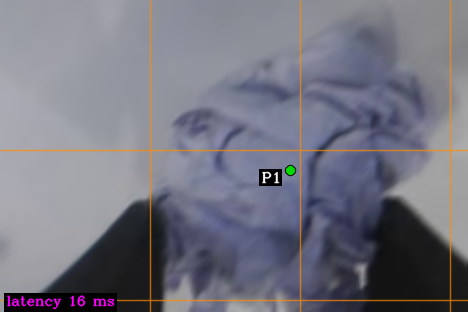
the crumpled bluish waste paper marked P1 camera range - 11 centimeters.
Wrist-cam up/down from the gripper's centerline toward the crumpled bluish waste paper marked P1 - Up.
